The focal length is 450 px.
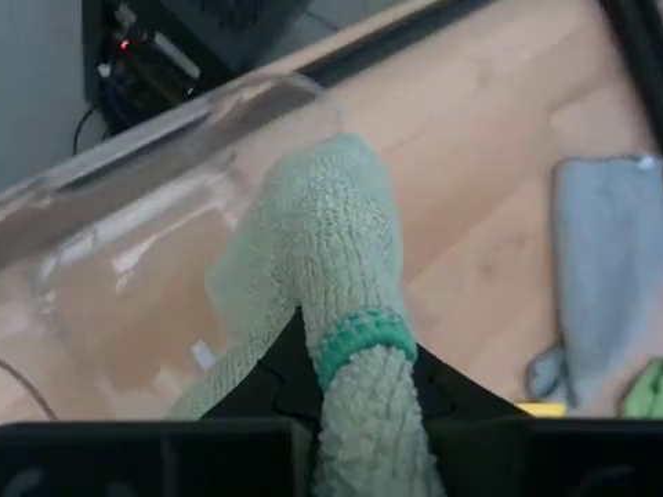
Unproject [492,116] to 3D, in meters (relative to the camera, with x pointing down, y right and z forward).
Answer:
(-0.117, 0.141, 0.408)

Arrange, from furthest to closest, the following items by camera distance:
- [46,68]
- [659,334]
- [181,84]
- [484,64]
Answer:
[46,68]
[181,84]
[659,334]
[484,64]

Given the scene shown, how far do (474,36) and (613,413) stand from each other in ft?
1.294

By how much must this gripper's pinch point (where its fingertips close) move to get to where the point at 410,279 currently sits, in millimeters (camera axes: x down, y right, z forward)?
(4, 59, 241)

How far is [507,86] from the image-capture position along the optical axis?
420mm

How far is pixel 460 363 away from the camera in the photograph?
372 millimetres

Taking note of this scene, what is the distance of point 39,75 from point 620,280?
3.558 ft

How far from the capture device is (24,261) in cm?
22.4

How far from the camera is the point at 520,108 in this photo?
1.402 feet

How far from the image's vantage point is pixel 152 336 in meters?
0.255

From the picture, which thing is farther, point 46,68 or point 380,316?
point 46,68

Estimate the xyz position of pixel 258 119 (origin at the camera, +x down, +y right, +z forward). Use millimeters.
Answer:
(-85, -48, 292)

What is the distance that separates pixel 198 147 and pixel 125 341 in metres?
0.123

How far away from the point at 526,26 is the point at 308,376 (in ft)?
1.556

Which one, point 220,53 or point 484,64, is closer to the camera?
point 484,64

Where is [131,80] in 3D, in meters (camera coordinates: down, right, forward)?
(-0.309, -0.368, 0.794)

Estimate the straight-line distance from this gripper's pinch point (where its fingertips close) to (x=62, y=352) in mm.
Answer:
197

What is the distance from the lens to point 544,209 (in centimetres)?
43.6

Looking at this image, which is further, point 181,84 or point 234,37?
point 181,84

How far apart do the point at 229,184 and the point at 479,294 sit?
231 mm

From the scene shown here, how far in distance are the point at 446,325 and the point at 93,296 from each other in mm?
261

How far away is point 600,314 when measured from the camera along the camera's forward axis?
0.455 metres

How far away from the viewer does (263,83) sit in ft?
0.928

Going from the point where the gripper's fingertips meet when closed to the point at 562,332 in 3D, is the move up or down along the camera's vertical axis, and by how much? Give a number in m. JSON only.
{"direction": "down", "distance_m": 0.058}

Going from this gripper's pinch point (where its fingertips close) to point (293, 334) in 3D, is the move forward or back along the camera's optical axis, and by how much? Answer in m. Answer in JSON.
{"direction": "back", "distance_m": 0.022}

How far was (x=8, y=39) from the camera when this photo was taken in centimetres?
87.4

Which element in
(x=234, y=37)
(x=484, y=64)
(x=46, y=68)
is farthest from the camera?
(x=46, y=68)
